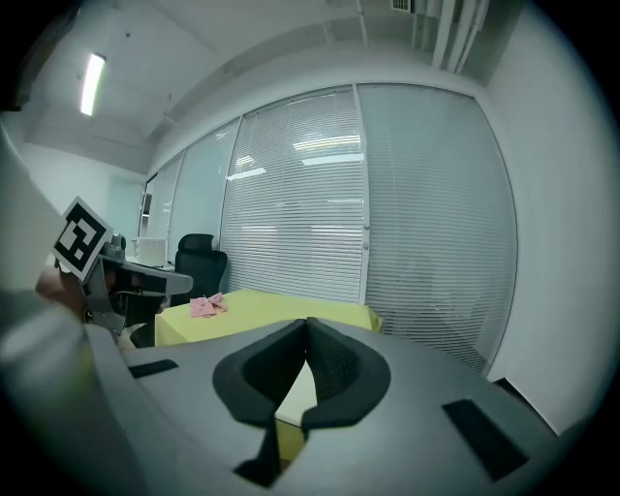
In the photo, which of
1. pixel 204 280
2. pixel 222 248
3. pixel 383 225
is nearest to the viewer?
pixel 383 225

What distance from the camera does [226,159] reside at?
1.107 m

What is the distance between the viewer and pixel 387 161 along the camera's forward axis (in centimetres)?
73.0

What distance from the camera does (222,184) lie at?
1089 millimetres

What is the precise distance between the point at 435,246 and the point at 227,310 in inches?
41.77

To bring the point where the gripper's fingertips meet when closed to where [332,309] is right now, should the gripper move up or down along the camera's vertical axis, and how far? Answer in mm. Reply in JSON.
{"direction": "down", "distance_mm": 253}

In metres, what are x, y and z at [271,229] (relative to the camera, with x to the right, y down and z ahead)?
(-0.246, -0.105, 0.913)

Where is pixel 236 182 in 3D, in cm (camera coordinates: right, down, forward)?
(-58.2, -49.9, 103.7)

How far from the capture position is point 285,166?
0.914 meters

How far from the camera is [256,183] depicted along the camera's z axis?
3.206ft

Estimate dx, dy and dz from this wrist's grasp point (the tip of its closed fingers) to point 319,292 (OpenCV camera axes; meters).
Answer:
(0.057, 0.210, 0.695)

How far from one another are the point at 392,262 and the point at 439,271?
270 mm

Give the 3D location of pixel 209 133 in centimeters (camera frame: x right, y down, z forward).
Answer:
(-119.3, -133.4, 127.5)

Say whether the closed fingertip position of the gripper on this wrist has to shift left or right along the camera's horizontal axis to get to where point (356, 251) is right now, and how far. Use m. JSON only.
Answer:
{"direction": "right", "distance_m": 0.250}

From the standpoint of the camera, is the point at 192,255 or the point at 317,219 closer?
the point at 317,219

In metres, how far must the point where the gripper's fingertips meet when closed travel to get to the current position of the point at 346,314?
0.578

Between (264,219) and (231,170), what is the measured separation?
61.7 centimetres

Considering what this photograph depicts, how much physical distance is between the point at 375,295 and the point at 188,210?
1.805 metres

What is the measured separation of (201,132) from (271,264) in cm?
200.3

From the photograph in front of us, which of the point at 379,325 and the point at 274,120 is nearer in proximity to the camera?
the point at 379,325

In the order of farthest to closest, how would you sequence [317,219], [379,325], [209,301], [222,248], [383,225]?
[222,248], [317,219], [383,225], [379,325], [209,301]

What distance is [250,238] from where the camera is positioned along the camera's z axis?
37.78 inches

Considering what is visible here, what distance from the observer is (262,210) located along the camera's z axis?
0.944 m

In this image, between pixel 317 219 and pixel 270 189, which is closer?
pixel 317 219

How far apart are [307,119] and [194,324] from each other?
1.366 metres

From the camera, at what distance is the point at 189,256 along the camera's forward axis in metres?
0.948

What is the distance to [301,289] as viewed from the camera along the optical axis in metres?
0.832
